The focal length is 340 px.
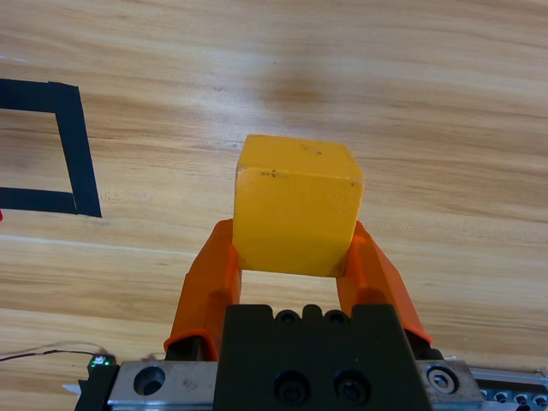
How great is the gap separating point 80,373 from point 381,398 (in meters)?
0.426

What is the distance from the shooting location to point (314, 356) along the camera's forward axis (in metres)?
0.070

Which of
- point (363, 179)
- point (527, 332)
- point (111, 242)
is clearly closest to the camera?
point (363, 179)

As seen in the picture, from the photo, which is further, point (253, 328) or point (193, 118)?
point (193, 118)

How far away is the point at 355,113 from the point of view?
223mm

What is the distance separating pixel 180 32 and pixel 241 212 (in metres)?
0.145

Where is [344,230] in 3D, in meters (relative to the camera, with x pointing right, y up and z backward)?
(0.025, -0.006, -0.120)

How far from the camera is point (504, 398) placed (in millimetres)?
352

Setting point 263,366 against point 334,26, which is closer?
point 263,366

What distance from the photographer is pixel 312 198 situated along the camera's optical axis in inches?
4.48

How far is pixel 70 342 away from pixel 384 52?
0.398 meters

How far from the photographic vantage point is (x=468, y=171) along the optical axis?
0.795ft

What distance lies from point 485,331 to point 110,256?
14.31 inches

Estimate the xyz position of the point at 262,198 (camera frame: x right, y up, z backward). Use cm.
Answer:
(-0.4, 0.5, -11.4)

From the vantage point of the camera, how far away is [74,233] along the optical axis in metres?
0.281

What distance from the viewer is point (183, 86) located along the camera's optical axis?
0.218 m

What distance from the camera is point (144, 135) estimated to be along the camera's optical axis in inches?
9.27

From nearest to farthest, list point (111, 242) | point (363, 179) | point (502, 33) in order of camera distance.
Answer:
point (363, 179) < point (502, 33) < point (111, 242)

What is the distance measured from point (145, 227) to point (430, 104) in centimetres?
23.1

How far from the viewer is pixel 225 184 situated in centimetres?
25.3

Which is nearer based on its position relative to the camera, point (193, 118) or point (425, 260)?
point (193, 118)

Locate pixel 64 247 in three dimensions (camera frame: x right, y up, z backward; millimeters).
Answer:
(-182, -30, -288)

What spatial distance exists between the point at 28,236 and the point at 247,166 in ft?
0.880
